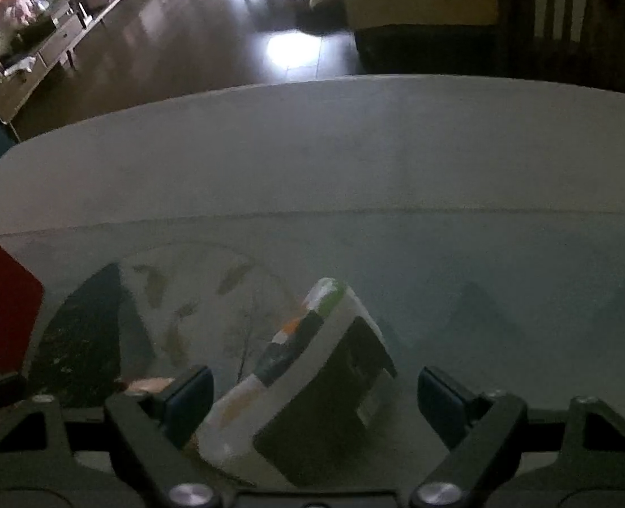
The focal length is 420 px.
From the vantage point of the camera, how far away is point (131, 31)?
2.643 metres

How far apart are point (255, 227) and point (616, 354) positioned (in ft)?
0.915

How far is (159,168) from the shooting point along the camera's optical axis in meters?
0.394

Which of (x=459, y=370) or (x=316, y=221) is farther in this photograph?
(x=316, y=221)

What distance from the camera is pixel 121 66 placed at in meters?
2.286

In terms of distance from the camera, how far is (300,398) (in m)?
0.189

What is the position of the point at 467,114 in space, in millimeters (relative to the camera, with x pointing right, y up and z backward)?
(143, 132, -361)

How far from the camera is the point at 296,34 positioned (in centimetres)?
207.2

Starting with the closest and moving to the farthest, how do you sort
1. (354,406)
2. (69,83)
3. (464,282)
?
(354,406) → (464,282) → (69,83)

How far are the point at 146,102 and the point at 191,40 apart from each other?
640mm

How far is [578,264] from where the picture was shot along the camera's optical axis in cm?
25.9

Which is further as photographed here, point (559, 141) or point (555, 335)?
point (559, 141)

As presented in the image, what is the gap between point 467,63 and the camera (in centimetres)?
161.9

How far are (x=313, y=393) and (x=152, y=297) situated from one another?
17.3 centimetres

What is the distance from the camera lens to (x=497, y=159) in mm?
324

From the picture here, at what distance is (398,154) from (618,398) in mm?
253

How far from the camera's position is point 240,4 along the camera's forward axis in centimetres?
250.7

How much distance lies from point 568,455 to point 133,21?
3631mm

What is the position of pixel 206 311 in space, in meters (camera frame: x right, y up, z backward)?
(-0.076, -0.040, -0.292)

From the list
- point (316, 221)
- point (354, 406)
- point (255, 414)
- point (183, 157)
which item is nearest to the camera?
point (255, 414)

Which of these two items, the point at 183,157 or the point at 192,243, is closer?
the point at 192,243

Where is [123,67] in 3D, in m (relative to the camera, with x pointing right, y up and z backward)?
(-1.184, 1.187, -2.283)

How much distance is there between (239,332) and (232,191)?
131 millimetres
